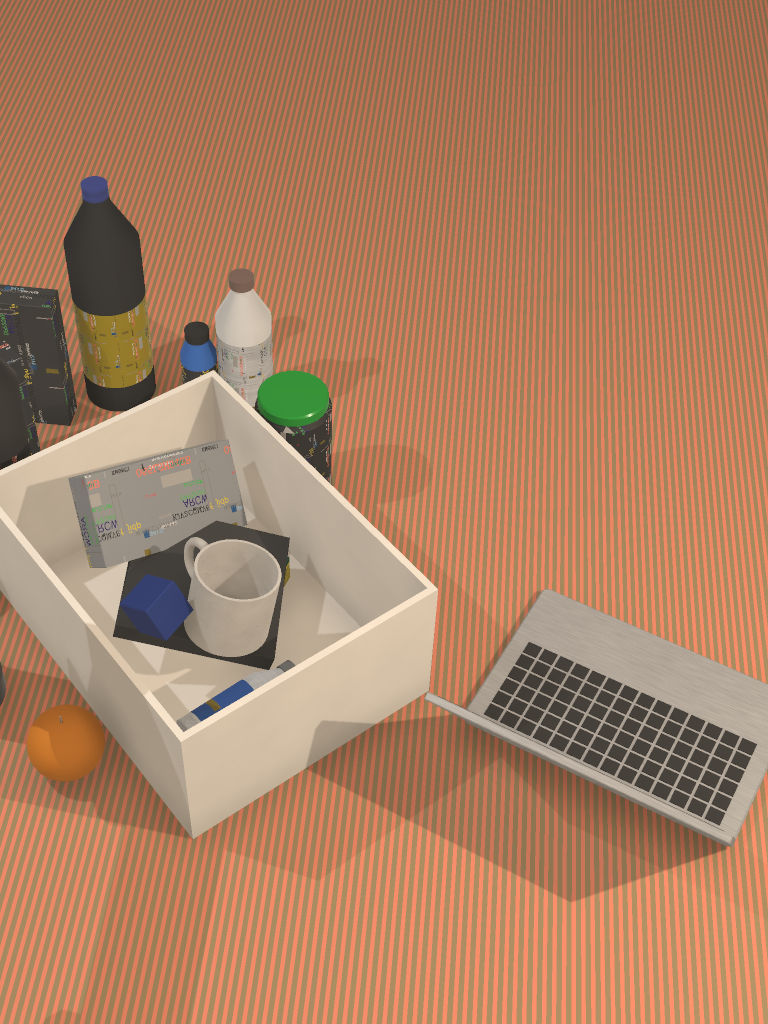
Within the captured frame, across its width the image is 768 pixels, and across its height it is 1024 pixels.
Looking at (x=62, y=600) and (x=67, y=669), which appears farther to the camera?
(x=67, y=669)

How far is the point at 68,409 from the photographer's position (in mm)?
1816

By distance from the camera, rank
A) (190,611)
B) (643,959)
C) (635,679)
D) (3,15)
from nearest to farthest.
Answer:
(643,959) → (190,611) → (635,679) → (3,15)

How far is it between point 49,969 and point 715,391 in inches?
43.16

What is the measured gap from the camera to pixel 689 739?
1528 millimetres

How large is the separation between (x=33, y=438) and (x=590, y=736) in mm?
742

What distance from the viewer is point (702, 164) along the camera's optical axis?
2.269 meters

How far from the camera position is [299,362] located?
1927 mm

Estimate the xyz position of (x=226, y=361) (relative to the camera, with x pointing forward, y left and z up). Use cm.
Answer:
(178.8, 19.2, 18.3)

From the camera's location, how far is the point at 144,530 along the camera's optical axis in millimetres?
1557

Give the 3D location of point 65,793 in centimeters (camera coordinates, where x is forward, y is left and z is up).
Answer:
(147.5, 32.0, -28.3)

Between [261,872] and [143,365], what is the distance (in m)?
0.688

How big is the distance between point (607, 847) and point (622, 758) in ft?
0.327

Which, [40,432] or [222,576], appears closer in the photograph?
[222,576]

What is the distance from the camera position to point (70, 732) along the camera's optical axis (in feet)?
4.734

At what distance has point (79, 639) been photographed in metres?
1.455

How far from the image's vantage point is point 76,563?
1.677 m

